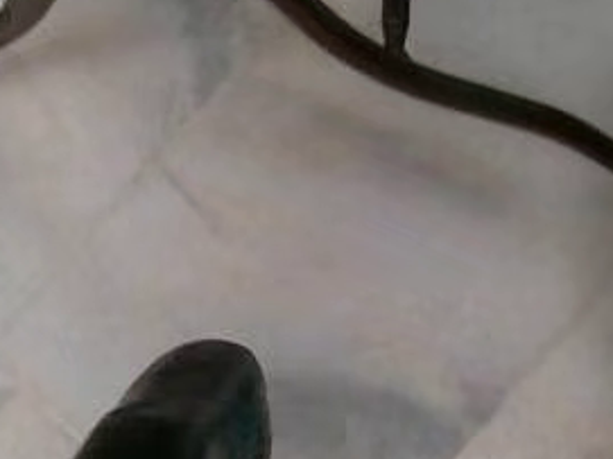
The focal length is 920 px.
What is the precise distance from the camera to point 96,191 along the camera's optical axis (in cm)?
70.8

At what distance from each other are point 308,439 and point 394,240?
0.159 metres

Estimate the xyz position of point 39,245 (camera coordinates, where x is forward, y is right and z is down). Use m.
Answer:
(0.699, -0.200, 0.014)

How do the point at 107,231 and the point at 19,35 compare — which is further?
the point at 107,231

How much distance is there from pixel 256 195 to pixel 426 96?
0.179m

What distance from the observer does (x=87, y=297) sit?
0.684m

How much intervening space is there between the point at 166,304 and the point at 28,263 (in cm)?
11.2

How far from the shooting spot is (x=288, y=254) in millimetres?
679

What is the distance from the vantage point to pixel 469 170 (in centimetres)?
68.6

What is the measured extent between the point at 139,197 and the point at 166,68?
0.350 feet

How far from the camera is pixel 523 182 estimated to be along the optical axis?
0.680 metres

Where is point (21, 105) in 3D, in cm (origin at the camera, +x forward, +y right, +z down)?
(73.6, -22.2, -9.5)

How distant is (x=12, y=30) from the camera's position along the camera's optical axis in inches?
23.00

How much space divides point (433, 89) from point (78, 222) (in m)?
0.297

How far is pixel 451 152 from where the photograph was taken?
2.267 feet

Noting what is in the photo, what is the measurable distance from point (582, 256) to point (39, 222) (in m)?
0.408

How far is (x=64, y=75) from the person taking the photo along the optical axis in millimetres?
740

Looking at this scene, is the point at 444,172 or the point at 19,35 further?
the point at 444,172

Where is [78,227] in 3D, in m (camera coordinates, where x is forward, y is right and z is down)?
(0.701, -0.171, 0.000)

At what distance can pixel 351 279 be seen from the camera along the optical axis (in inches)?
26.38
